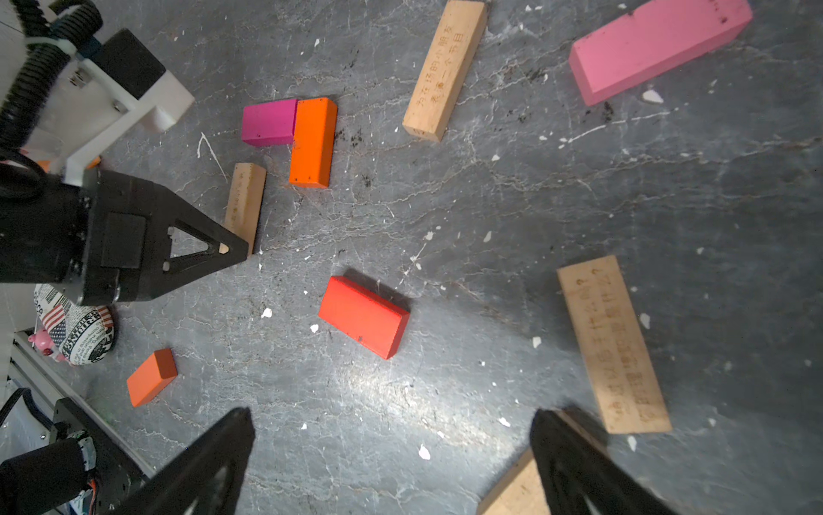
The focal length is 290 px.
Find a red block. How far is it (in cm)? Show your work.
Location: (362, 316)
Edges: (324, 295), (401, 338)
Size in pixels = √((401 − 324)² + (338 − 295)²) = 88 px
Actual size ≈ 6.2 cm
Distance = focal length × actual size ÷ size in pixels = 290 × 6.2 ÷ 88 = 20.4 cm
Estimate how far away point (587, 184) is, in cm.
15.6
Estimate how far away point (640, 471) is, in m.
0.141
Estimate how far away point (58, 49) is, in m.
0.149
